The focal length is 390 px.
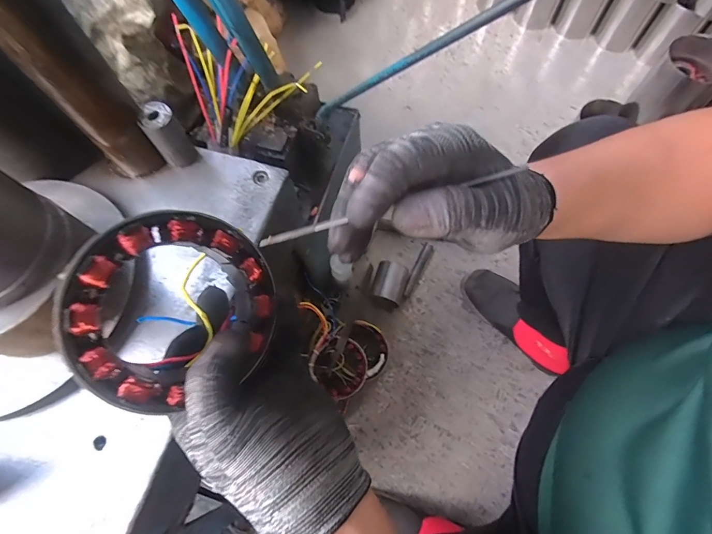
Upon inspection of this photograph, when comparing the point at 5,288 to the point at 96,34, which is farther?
the point at 96,34

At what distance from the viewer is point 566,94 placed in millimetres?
1112

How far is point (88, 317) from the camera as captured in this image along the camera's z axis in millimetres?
200

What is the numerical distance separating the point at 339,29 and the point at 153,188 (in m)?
0.991

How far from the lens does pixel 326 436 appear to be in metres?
0.229

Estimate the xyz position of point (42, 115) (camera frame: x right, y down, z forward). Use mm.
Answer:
(-335, -162, 413)

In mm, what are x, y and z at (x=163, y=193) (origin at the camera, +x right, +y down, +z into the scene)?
(-237, -90, 476)

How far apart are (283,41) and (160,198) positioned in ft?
3.251

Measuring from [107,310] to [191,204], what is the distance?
15.2 centimetres

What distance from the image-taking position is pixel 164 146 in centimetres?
44.9

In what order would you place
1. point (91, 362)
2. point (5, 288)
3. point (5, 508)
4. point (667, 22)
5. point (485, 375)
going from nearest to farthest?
point (91, 362)
point (5, 288)
point (5, 508)
point (485, 375)
point (667, 22)

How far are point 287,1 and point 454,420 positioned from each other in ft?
4.327

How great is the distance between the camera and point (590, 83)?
1105 millimetres

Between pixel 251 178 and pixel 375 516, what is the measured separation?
1.264ft

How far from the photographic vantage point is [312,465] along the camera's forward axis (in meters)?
0.214

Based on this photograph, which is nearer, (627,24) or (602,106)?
(602,106)

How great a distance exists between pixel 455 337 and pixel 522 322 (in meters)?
0.153

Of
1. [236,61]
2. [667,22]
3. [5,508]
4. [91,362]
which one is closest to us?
[91,362]

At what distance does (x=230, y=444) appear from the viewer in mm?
198

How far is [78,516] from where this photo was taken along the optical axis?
1.201ft

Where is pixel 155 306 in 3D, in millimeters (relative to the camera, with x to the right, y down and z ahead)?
(-219, 43, 422)

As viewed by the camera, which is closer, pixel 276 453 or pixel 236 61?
pixel 276 453

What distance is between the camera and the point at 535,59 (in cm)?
119.9
